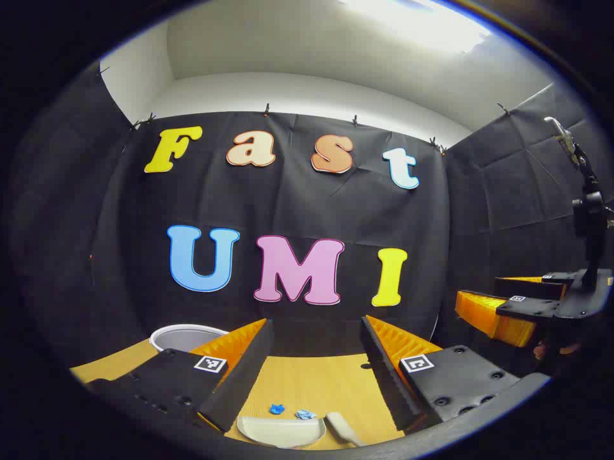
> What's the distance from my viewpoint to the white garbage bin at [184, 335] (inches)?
Roughly 15 inches from the viewpoint.
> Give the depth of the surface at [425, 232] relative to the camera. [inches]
Around 32 inches.
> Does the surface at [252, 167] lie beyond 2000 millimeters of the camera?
No
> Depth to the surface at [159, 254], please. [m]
Its depth is about 0.63 meters.
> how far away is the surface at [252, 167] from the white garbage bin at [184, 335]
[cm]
Estimated: 70 centimeters.
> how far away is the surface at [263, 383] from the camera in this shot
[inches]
About 17 inches.
